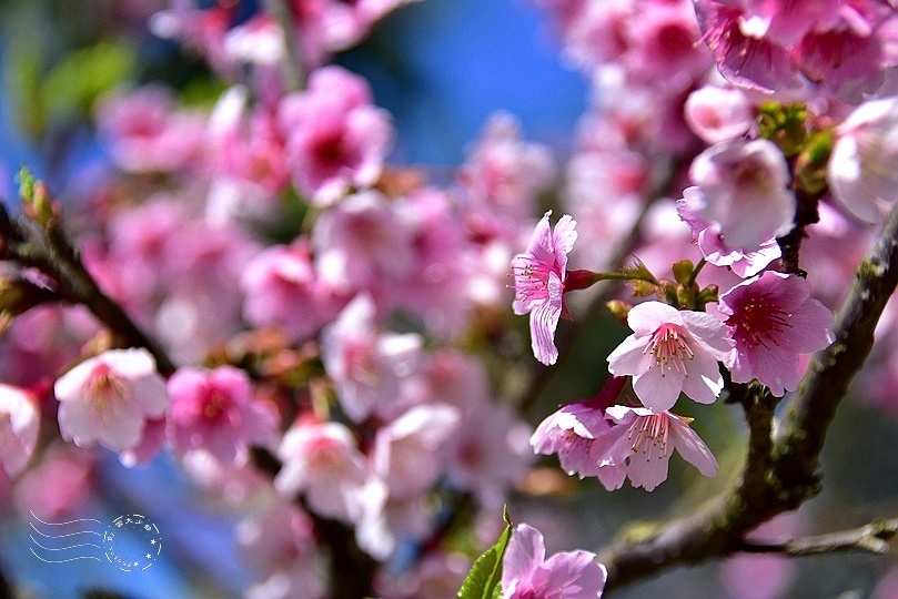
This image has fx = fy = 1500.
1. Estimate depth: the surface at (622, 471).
approximately 295 millimeters
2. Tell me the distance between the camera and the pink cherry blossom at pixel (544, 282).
approximately 299 millimeters
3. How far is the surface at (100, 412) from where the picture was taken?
approximately 349 millimeters
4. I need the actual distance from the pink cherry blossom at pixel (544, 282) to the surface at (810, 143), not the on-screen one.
approximately 59 millimeters
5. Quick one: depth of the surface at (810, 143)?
approximately 295 millimeters
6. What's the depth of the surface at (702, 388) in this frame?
approximately 286 millimeters
